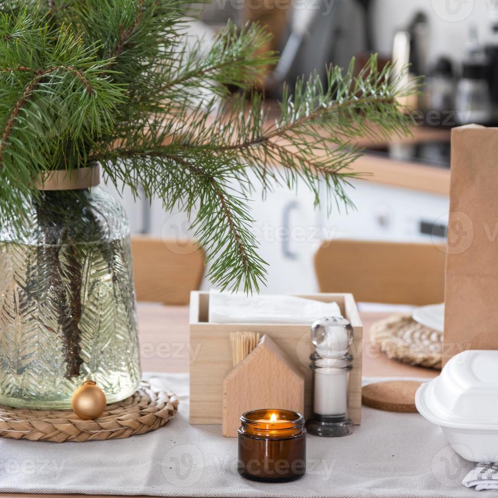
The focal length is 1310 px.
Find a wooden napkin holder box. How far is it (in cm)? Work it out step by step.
Pixel: (283, 336)
Endpoints: (189, 363), (361, 345)
Apparent span = √((361 - 189)² + (363 - 345)²) = 173 px
Physical span ≈ 15.6 cm
Distance from the camera = focal length · physical span / apparent span = 1310 · 15.6 / 173 = 118.1 cm
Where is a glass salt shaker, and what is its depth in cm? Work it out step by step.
Pixel: (330, 376)
Endpoints: (330, 436), (332, 316)
Apparent span = √((332 - 330)² + (436 - 316)²) = 120 px
Physical span ≈ 10.5 cm
Distance from the camera = focal length · physical span / apparent span = 1310 · 10.5 / 120 = 114.6 cm
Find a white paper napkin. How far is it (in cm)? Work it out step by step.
Pixel: (268, 309)
Endpoints: (209, 308), (339, 310)
Apparent span = √((339 - 209)² + (310 - 308)²) = 130 px
Physical span ≈ 12.2 cm
Distance from the camera = focal length · physical span / apparent span = 1310 · 12.2 / 130 = 122.9 cm
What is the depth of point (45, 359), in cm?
112.8
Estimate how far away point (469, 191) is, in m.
1.156
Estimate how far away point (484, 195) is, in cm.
115.7
